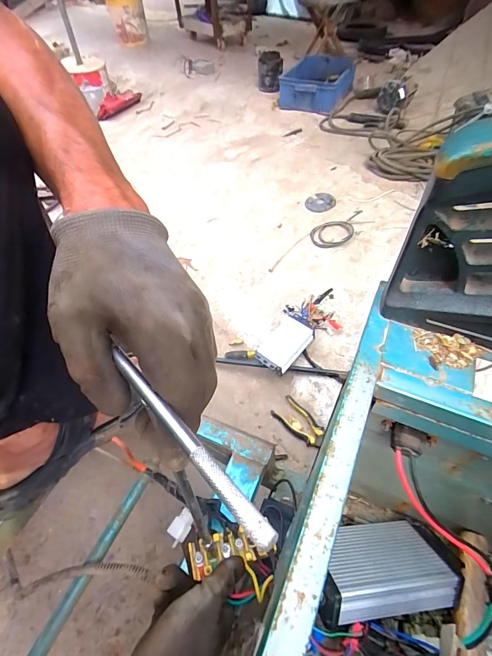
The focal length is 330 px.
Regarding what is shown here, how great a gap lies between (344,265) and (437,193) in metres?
0.921

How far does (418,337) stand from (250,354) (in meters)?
0.708

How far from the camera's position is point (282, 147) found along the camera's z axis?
5.682ft

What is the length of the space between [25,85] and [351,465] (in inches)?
13.43

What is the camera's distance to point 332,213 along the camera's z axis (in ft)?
4.223

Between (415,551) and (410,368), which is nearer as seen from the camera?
(410,368)

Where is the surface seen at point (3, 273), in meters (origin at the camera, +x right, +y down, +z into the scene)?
(-0.176, -0.039, 0.243)

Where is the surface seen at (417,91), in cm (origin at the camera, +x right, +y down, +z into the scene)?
(90.1, -124.2, 175.5)

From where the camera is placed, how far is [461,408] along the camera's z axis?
0.788 feet

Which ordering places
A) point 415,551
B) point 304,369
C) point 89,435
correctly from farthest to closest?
point 304,369
point 89,435
point 415,551

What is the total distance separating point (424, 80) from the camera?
1766mm

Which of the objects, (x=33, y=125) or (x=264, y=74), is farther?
(x=264, y=74)

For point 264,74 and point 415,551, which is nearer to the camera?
point 415,551

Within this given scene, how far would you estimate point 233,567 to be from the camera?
1.134 feet

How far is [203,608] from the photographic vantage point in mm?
301

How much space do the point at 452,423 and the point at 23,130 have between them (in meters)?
0.371

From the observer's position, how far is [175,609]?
29.9 centimetres

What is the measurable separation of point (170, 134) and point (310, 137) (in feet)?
2.824

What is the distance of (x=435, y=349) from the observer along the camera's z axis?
27.3 centimetres

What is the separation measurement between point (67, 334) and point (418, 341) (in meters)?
0.259

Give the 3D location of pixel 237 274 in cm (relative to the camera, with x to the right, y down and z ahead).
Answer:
(-2.9, -18.5, 115.3)

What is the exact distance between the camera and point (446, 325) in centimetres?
27.8

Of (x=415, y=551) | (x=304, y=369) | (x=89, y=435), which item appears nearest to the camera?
(x=415, y=551)
